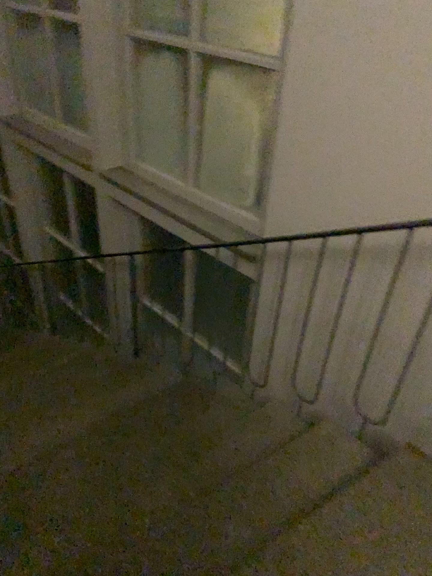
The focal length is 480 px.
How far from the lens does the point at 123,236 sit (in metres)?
3.75

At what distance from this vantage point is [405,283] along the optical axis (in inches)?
77.3

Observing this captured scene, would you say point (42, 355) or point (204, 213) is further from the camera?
point (42, 355)

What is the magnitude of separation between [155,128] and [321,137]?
57.2 inches

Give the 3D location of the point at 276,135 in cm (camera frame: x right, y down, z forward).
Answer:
(28, -66, 215)

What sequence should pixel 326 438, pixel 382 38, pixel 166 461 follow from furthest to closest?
pixel 166 461 > pixel 326 438 > pixel 382 38

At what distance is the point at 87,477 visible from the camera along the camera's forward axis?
6.66 ft

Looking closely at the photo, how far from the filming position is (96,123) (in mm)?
3316

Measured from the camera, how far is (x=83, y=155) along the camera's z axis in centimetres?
382

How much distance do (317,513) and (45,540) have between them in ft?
3.08

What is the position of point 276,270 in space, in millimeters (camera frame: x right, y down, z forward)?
(323, -62, 2500)

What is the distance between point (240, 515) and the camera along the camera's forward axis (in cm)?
155

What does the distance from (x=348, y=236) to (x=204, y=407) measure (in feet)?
3.54

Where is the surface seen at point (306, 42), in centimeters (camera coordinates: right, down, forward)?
(36, -95, 188)

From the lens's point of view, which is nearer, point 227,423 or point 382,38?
point 382,38

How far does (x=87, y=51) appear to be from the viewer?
3076 millimetres

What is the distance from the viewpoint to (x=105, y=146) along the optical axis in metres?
3.37

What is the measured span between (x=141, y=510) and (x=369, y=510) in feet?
2.52

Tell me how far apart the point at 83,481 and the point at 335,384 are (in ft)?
4.27

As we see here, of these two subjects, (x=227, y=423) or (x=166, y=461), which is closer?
(x=166, y=461)

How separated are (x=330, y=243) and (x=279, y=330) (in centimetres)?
66

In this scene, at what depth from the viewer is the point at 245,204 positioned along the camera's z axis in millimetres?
2775

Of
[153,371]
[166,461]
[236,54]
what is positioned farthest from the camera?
[153,371]
